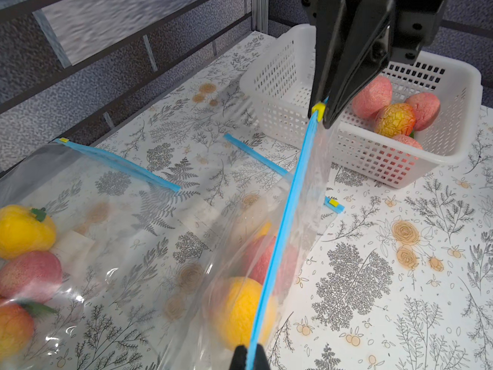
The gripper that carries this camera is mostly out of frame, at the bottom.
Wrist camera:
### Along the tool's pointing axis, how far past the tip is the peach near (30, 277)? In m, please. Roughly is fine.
~0.17 m.

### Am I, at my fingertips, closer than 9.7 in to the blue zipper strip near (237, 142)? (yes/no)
No.

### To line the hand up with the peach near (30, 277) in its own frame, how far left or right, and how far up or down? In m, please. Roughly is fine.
Left 0.25 m, down 0.11 m.

